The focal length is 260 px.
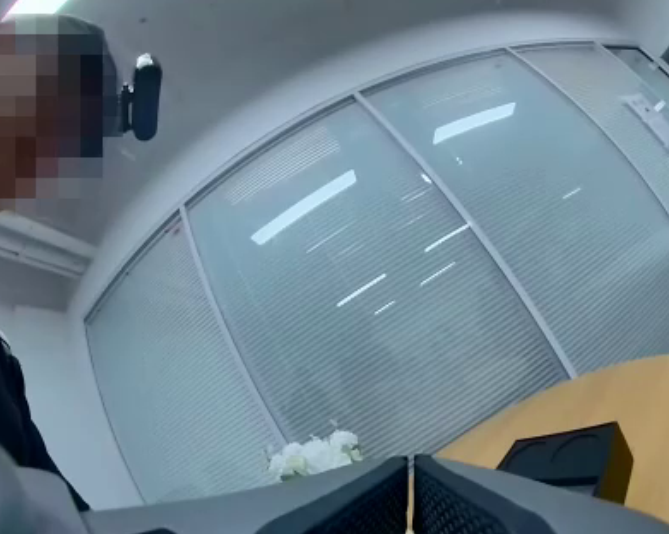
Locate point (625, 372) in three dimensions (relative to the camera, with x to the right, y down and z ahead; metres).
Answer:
(0.675, 0.214, 0.326)

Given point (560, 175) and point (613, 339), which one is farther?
point (560, 175)

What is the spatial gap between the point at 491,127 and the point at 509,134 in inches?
3.58

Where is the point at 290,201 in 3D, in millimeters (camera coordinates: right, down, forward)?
(-207, -303, 1251)

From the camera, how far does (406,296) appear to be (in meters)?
0.952

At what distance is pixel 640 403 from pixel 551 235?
2.689 ft

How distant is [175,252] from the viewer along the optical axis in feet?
4.543

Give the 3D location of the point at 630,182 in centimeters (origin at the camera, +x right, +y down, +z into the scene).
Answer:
(144.2, -56.8, 80.1)

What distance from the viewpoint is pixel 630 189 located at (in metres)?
0.791

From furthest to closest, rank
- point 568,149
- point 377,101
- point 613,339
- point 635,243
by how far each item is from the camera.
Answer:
1. point 377,101
2. point 568,149
3. point 635,243
4. point 613,339

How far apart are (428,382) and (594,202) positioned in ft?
3.752

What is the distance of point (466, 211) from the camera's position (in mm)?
989

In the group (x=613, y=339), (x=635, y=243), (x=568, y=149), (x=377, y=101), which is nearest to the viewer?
(x=613, y=339)

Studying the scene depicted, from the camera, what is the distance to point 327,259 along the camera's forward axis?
1097mm

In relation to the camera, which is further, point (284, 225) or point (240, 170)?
point (240, 170)

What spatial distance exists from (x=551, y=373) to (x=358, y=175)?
117.5cm

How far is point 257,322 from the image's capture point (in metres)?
1.105

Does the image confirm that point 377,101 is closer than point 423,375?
No

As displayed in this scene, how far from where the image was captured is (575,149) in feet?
3.099

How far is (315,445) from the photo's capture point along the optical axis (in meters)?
0.359

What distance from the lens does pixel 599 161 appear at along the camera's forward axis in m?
0.887

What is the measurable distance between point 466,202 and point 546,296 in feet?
1.686

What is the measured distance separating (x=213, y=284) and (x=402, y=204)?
0.926 metres
